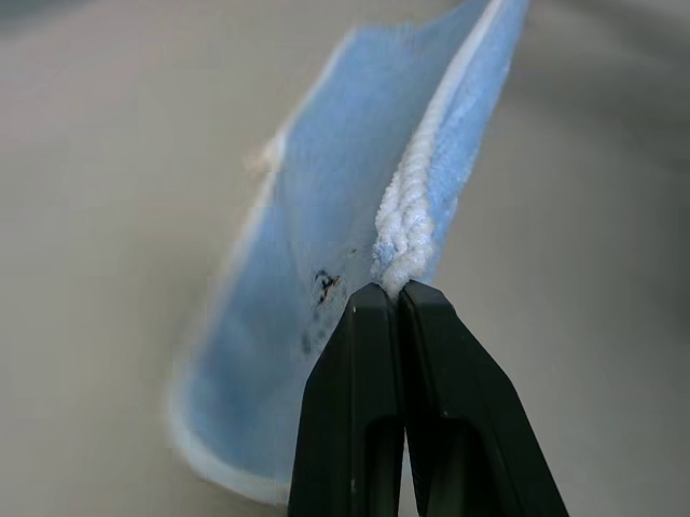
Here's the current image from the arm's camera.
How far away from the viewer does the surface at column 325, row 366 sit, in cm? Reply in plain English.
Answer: Relative to the camera, the surface at column 325, row 366 sits at a depth of 7.0 cm.
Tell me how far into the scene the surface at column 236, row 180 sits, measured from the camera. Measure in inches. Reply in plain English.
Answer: Looking through the camera, the surface at column 236, row 180 is about 11.4 in away.
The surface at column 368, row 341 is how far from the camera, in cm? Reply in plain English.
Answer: Measured from the camera, the surface at column 368, row 341 is 7.0 cm away.
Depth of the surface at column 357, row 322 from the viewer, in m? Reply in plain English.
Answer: The surface at column 357, row 322 lies at roughly 0.074 m from the camera.
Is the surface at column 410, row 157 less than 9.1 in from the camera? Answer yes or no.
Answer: yes
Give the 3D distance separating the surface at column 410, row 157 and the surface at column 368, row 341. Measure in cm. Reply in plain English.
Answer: Going straight from the surface at column 410, row 157 to the surface at column 368, row 341 covers 6.5 cm.
